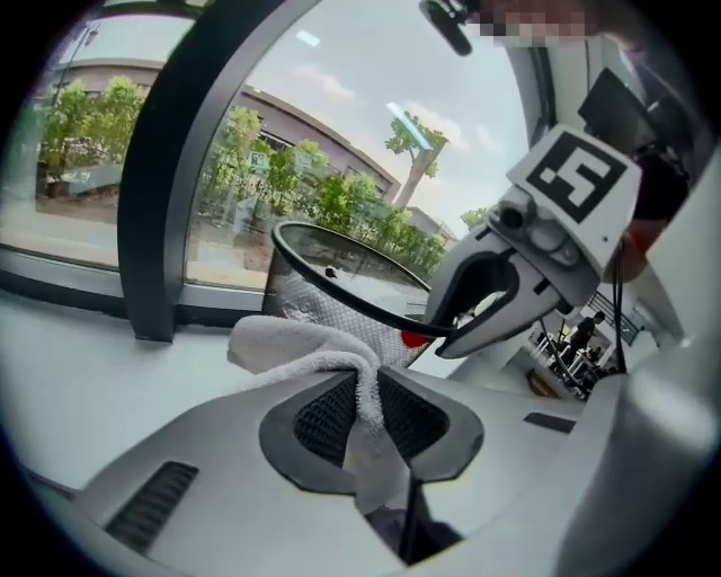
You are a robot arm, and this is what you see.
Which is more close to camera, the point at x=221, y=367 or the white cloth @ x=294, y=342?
The white cloth @ x=294, y=342
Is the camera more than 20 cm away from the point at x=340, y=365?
No
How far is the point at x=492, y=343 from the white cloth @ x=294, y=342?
13.4 cm
